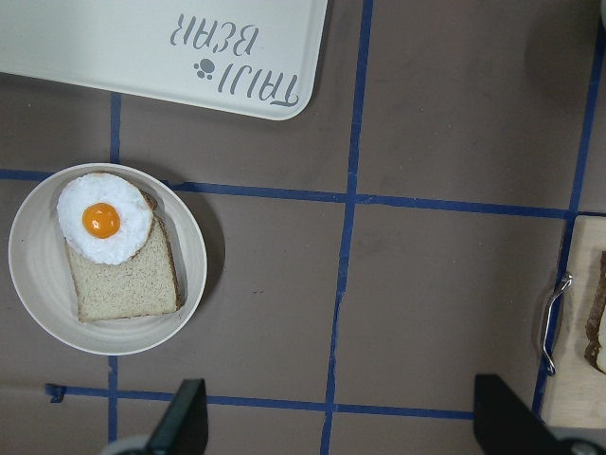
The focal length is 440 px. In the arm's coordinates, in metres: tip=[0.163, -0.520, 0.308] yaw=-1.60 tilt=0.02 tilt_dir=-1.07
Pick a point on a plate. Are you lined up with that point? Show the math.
Plate: pixel (41, 274)
Spot straight below the gripper: (312, 252)
Error right in the image ≈ -0.286 m
Error up in the image ≈ -0.015 m
Image right, in the arm's axes = (cos(yaw), sin(yaw)) = (cos(-1.60), sin(-1.60)) = (-0.029, -1.000)
Image up, in the arm's axes = (-sin(yaw), cos(yaw)) = (1.000, -0.029)
Move = error right * image right + error up * image up = -0.286 * (-0.029, -1.000) + (-0.015) * (1.000, -0.029) = (-0.007, 0.286) m
Target = tip + move = (0.163, -0.520) + (-0.007, 0.286) = (0.156, -0.234) m
Length of the move = sqrt((-0.007)^2 + 0.286^2) = 0.286 m
Lined up (within 0.02 m)? 0.286 >= 0.02, so no
